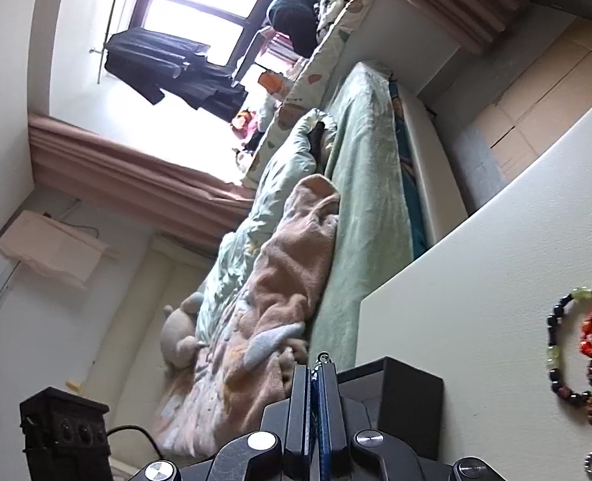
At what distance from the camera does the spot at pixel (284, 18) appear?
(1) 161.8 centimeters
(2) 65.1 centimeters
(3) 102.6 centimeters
(1) 161.8 centimeters
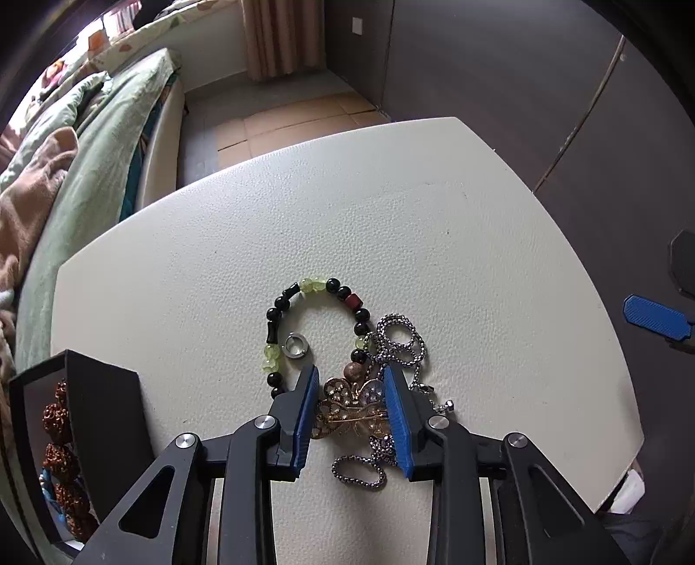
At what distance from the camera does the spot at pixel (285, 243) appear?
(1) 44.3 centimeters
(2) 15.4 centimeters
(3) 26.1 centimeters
(2) 15.4 centimeters
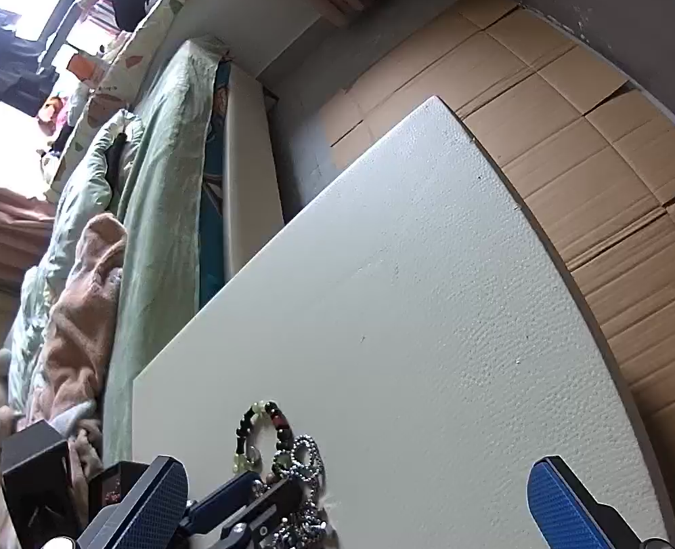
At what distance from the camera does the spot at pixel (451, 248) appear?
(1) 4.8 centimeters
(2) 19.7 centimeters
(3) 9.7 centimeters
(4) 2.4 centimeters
(2) 19.7 centimeters
